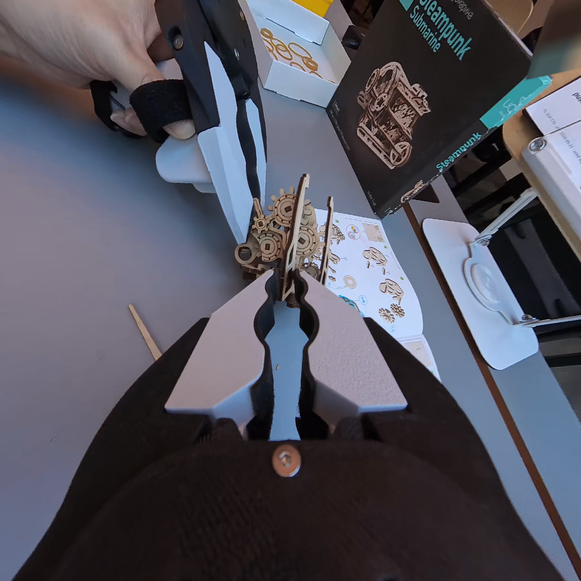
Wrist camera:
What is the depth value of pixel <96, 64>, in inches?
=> Pixel <96, 64> sits about 5.3 in away.
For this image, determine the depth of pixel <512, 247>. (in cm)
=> 103.5 cm, roughly.
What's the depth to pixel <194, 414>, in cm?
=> Roughly 6.3 cm.
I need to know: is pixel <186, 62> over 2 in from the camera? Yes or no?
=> yes
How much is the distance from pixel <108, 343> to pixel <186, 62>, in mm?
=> Estimated: 156 mm.
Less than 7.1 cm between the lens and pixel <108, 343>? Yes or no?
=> no
